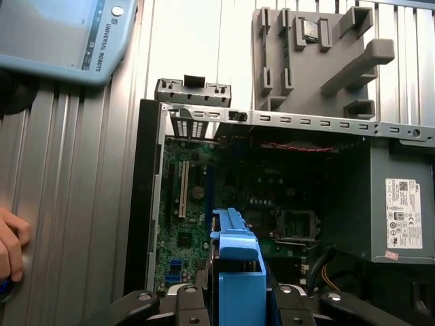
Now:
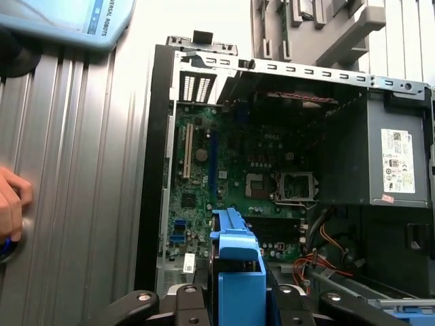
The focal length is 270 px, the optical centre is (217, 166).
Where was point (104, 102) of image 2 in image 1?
[100, 136]
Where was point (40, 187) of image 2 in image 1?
[37, 225]
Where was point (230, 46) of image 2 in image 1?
[223, 88]
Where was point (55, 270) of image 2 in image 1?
[52, 309]
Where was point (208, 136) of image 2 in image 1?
[204, 173]
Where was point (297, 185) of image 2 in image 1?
[298, 222]
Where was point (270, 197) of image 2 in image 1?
[269, 235]
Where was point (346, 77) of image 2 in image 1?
[347, 125]
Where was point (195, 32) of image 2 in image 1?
[185, 76]
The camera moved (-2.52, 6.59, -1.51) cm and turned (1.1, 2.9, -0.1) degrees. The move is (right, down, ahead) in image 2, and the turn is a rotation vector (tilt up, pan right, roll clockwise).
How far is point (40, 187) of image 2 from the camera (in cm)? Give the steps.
In image 1: (37, 225)
Lens distortion: small
Corrected for the turn = (37, 225) rotated by (-1.1, -2.9, 0.1) degrees = (16, 232)
Parallax in y = 232 - 187 = 45 px
Pixels from centre = 232 - 166 = 66 px
Depth = (focal length * move down - pixels from centre * move ahead) / parallax = (270 * 6.59 - 66 * (-1.51)) / 45 = (1779.3 - (-99.66)) / 45 = 1878.96 / 45 = 41.8 cm
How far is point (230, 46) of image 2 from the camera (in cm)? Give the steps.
In image 1: (223, 88)
Lens distortion: small
Corrected for the turn = (223, 88) rotated by (-1.1, -2.9, 0.1) degrees = (209, 94)
Parallax in y = 94 - 46 = 48 px
Pixels from centre = 94 - 166 = -72 px
Depth = (focal length * move down - pixels from centre * move ahead) / parallax = (270 * 6.59 - (-72) * (-1.51)) / 48 = (1779.3 - 108.72) / 48 = 1670.58 / 48 = 34.8 cm
